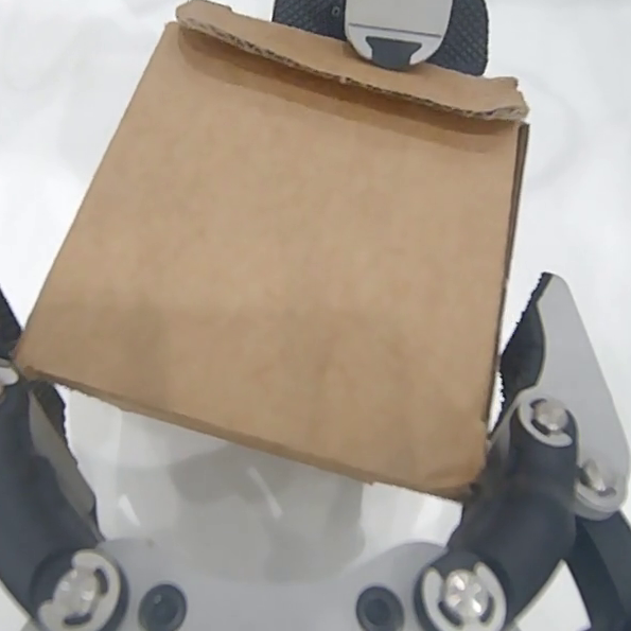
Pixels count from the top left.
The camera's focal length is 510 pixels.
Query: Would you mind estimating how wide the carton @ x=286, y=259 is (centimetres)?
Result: 8.2 centimetres
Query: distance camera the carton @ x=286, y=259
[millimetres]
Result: 92 millimetres
